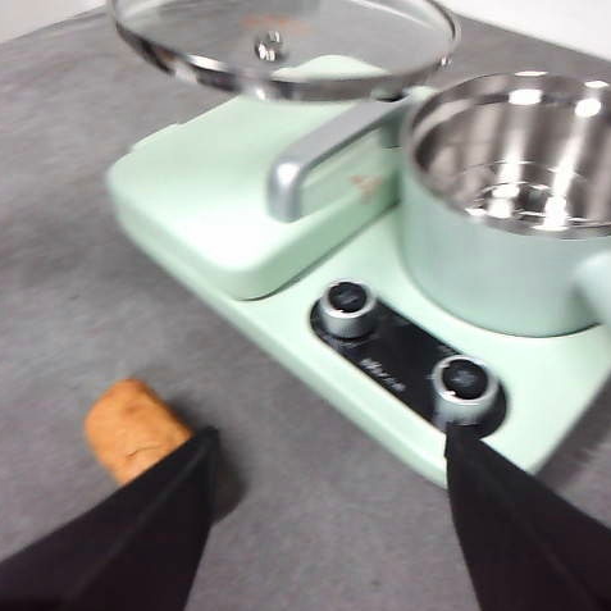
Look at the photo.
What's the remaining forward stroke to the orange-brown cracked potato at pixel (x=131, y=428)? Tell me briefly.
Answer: 17.4 centimetres ahead.
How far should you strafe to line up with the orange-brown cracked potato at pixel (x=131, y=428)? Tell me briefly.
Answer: Estimate: 11.2 centimetres to the left.
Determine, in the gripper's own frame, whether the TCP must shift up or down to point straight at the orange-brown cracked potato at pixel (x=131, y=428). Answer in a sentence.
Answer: You'd move down.
